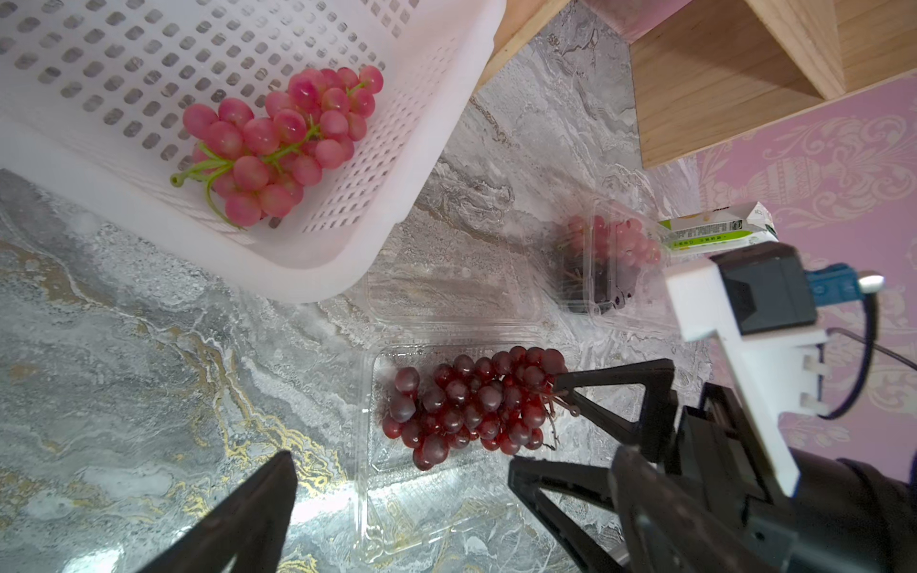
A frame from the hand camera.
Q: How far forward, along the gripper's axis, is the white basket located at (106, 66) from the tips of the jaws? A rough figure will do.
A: 15 centimeters.
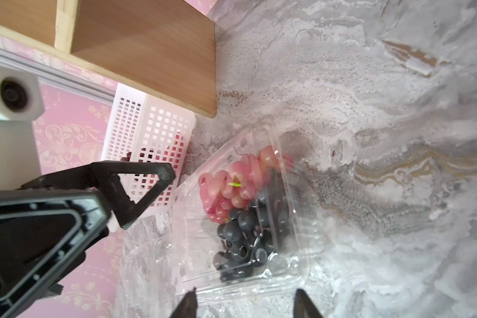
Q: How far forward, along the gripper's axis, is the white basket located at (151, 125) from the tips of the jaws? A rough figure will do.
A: 29 centimeters.
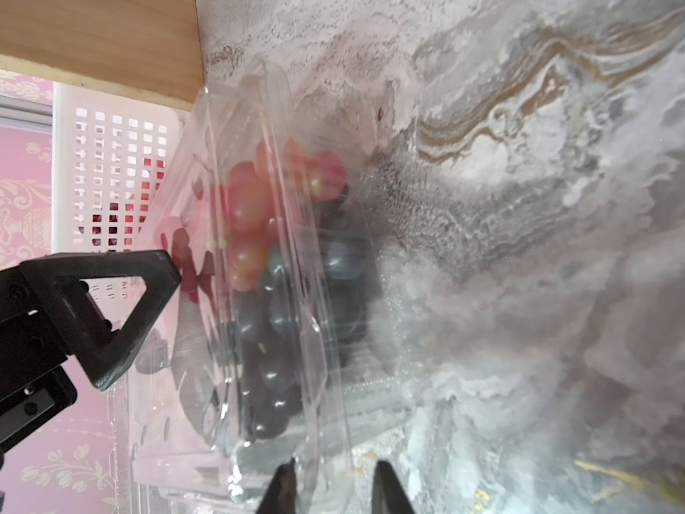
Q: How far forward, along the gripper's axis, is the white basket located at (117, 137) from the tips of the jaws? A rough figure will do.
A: 29 centimeters.
